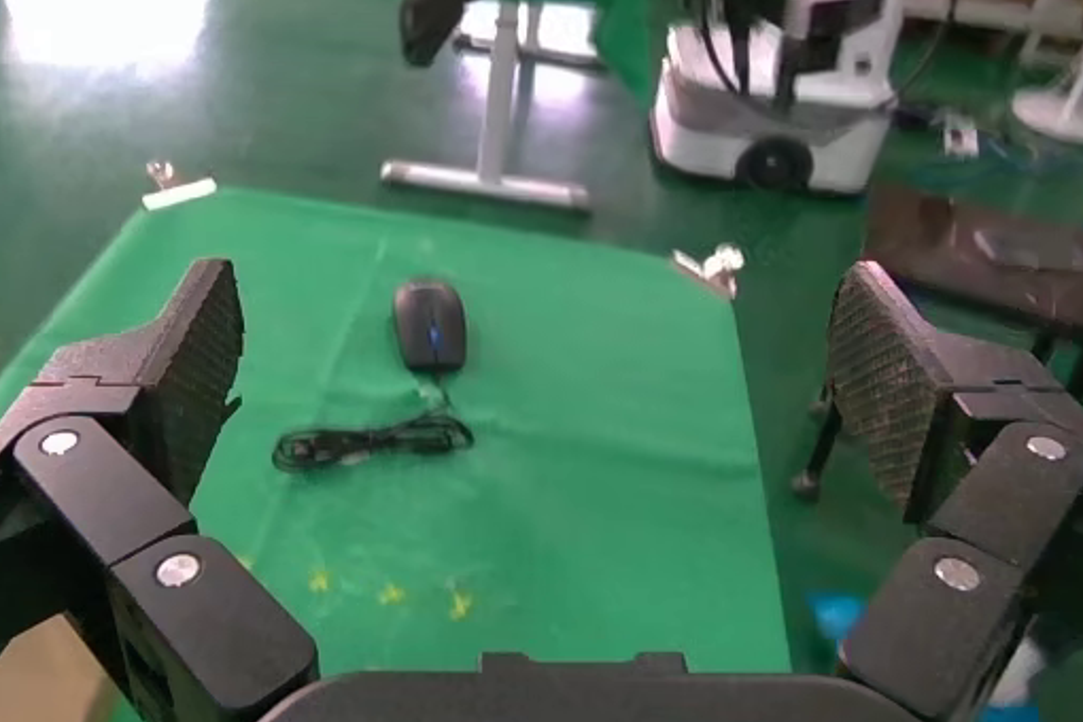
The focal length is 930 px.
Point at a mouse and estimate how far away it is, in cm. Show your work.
Location: (430, 306)
Endpoints: (396, 327), (466, 327)
Span in pixels = 466 - 396 = 70 px
Physical span ≈ 4.4 cm
Distance = focal length · physical span / span in pixels = 930 · 4.4 / 70 = 58.5 cm
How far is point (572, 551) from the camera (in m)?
0.481
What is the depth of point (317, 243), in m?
0.649
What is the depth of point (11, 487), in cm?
10.4
